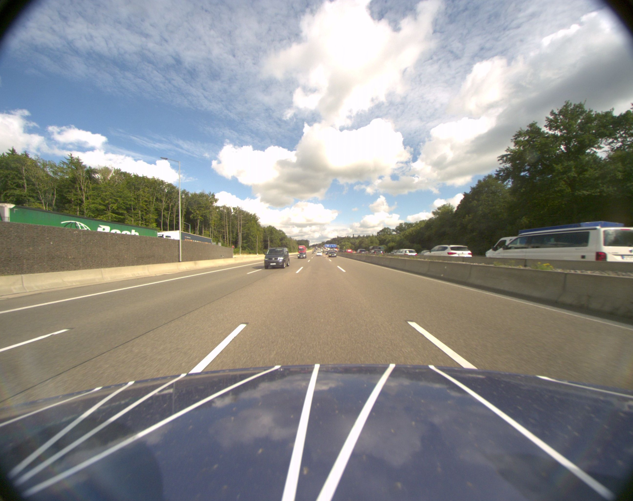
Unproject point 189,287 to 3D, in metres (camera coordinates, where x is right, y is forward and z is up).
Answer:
(-6.56, 11.37, -1.74)

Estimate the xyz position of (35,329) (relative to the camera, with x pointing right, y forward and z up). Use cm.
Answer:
(-679, 535, -183)

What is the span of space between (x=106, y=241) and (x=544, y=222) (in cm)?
6036

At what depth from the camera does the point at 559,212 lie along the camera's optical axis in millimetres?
39046

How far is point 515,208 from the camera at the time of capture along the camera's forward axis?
135 ft

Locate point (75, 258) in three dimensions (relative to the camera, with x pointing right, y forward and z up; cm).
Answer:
(-1663, 1523, -39)

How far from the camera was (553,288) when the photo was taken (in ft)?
19.4

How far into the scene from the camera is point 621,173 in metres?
29.0

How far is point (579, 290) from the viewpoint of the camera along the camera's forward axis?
17.5ft

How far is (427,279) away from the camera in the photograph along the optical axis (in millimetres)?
11224

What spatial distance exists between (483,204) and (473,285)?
62.1 metres

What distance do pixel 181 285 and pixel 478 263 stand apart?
15.2 metres

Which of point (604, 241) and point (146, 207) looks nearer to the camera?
point (604, 241)

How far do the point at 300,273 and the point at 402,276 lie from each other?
23.5ft

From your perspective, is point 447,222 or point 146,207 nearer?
point 447,222

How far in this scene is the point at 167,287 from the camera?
38.0 ft

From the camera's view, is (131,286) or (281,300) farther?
(131,286)

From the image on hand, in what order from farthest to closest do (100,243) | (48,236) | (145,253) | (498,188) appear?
(498,188)
(145,253)
(100,243)
(48,236)

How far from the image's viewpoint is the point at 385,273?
47.7 feet

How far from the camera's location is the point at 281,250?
21.6m

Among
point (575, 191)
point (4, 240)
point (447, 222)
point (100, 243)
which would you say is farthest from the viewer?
point (447, 222)

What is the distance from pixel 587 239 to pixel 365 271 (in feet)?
34.5

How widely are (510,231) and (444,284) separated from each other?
5304cm
